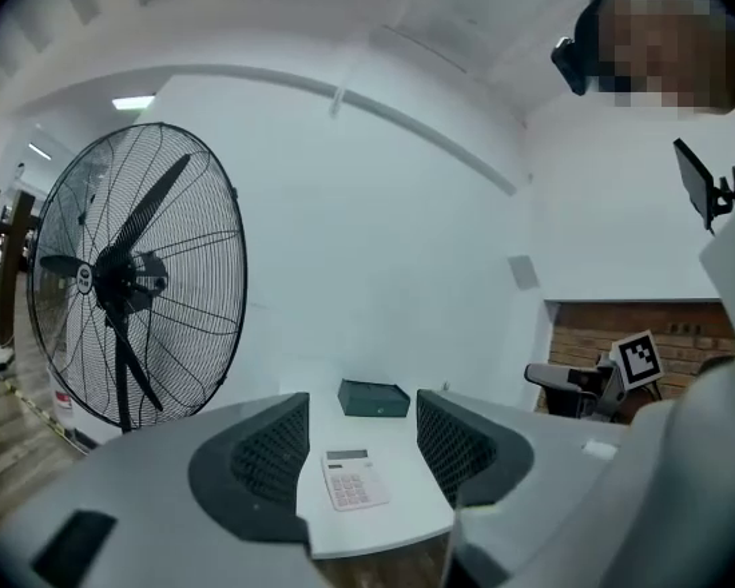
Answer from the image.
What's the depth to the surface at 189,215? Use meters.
~0.357 m
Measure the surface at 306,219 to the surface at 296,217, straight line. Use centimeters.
~4.5 cm
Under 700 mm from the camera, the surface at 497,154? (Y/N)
N
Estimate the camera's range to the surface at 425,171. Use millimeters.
~967 mm
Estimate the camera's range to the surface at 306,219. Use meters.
~0.777 m
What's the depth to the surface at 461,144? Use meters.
~0.993 m
